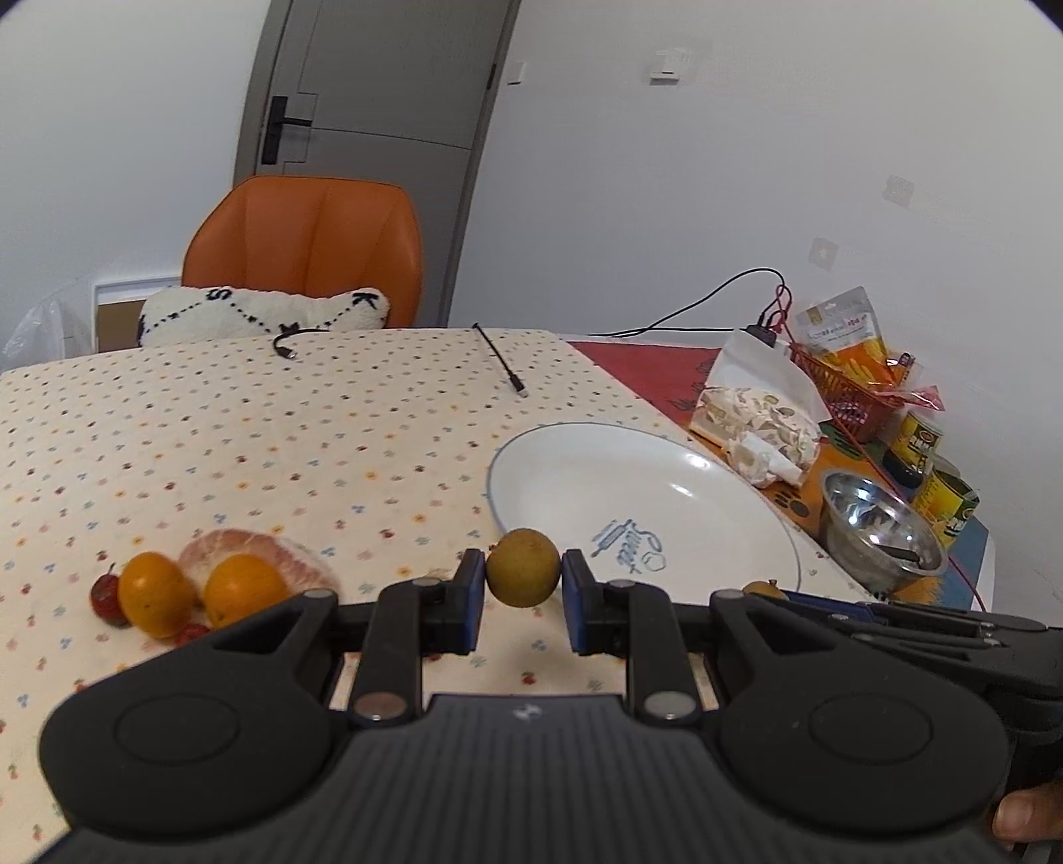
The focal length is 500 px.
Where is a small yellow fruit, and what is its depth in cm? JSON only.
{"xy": [525, 562], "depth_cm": 14.5}
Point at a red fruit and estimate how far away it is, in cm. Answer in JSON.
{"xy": [119, 619], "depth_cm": 16.4}
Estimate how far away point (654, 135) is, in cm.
101.7
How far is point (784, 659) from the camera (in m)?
0.066
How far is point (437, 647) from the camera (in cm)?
9.8
